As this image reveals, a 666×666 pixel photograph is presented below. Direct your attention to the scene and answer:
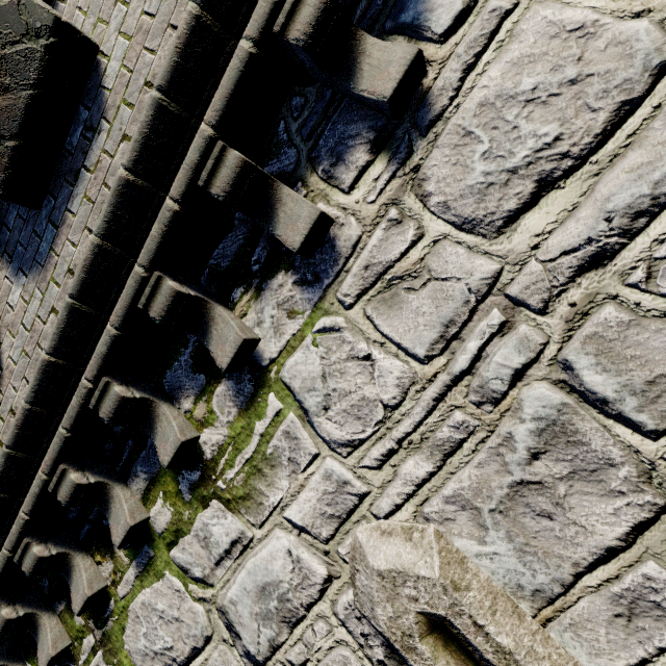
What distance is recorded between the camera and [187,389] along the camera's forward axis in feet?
9.12

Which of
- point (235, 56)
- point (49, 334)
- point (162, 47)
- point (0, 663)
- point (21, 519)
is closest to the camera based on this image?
point (235, 56)

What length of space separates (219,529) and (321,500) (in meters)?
1.00

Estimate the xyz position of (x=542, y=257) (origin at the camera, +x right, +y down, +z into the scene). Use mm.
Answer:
(1107, -398, 1758)

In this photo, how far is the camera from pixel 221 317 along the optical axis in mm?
2488

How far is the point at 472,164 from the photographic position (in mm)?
1886

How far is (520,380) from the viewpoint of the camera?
1.81 m

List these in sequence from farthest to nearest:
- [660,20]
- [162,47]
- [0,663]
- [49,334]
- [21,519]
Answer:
[0,663], [21,519], [49,334], [162,47], [660,20]

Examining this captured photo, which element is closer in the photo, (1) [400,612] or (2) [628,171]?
(2) [628,171]

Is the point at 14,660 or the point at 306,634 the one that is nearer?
the point at 306,634

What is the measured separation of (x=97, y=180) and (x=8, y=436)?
2348 millimetres

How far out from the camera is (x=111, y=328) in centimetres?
254

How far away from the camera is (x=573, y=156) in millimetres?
1697

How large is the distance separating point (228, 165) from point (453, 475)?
7.75ft

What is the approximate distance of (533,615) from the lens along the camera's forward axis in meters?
1.80

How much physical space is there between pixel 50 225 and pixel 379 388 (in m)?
2.94

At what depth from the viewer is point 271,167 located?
2422mm

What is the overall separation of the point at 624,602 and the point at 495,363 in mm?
1289

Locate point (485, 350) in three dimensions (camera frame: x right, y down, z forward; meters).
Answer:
(0.86, 0.10, 1.87)

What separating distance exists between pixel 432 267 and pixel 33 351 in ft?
10.9

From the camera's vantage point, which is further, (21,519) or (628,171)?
(21,519)

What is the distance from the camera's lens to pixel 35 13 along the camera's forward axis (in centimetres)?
220

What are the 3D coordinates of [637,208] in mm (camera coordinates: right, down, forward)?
(1463, -598, 1601)
